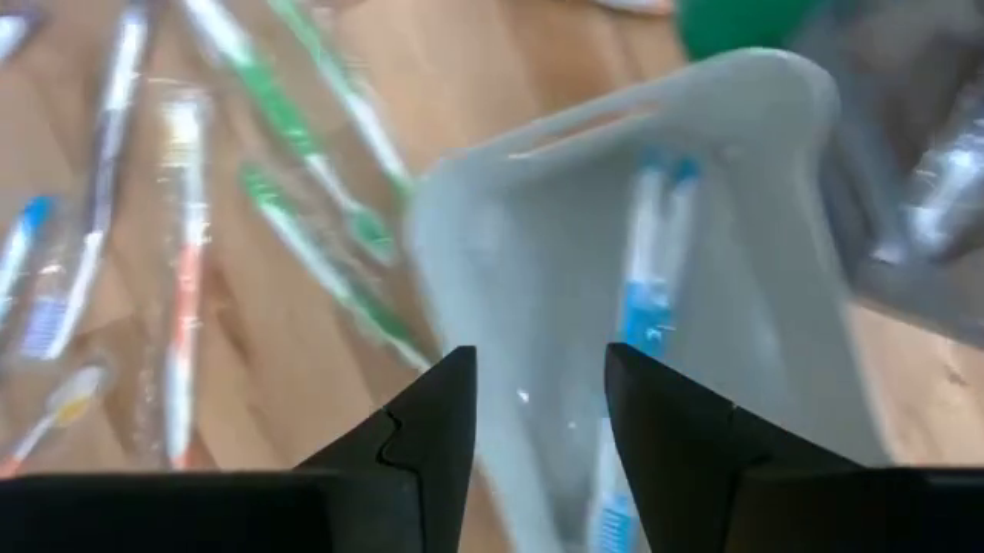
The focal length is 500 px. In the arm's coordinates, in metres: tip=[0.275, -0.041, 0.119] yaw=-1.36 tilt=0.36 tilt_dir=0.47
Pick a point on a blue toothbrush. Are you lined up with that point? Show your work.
Blue toothbrush: pixel (644, 309)
Spot straight below the gripper: (551, 311)
Error right in the image ≈ 0.039 m
Error up in the image ≈ 0.003 m
Image right, in the arm's axes = (cos(yaw), sin(yaw)) = (cos(-1.36), sin(-1.36)) = (0.209, -0.978)
Image up, in the arm's axes = (-sin(yaw), cos(yaw)) = (0.978, 0.209)
Move = error right × image right + error up × image up = 0.039 × (0.209, -0.978) + 0.003 × (0.978, 0.209) = (0.011, -0.038) m
Goal = tip + move = (0.275, -0.041) + (0.011, -0.038) = (0.286, -0.079) m
Length of the move = √(0.011² + (-0.038)²) = 0.040 m
Lined up (within 0.02 m)? 0.040 ≥ 0.02, so no
